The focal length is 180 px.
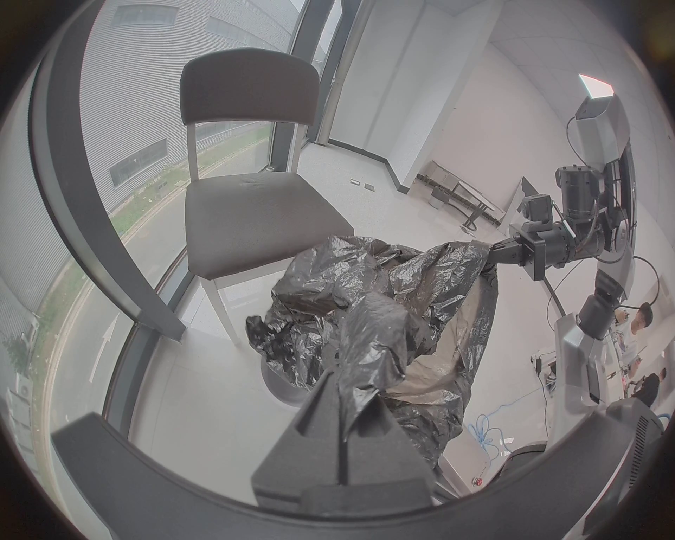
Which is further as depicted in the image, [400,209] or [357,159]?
[357,159]

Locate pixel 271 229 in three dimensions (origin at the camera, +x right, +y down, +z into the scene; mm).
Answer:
(-137, -88, 365)

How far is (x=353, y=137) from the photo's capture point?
8.693 feet

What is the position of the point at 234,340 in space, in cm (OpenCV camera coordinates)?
(-35.8, 24.3, 56.2)

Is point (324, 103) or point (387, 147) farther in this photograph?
point (387, 147)

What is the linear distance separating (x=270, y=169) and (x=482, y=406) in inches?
86.16

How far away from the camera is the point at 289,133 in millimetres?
1241

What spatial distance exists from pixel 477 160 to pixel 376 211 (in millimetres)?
2676

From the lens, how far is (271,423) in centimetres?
45.8

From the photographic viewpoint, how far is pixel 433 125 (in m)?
1.528

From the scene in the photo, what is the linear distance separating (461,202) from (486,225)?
657 mm

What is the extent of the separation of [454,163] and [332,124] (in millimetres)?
2151

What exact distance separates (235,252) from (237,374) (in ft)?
1.549

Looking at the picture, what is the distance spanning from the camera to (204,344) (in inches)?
21.39

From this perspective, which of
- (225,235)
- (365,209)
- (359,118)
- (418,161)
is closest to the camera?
(225,235)

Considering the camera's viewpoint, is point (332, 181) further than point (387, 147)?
No

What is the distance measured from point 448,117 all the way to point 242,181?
2.293 metres

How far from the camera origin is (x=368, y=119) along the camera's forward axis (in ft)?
7.877

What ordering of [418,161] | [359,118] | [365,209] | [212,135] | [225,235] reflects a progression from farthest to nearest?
[359,118]
[418,161]
[365,209]
[212,135]
[225,235]

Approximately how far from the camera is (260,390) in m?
0.521

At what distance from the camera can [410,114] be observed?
218.3 centimetres

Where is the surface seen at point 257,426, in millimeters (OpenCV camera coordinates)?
(-253, 492, 438)

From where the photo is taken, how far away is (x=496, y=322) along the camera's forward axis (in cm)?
112.6
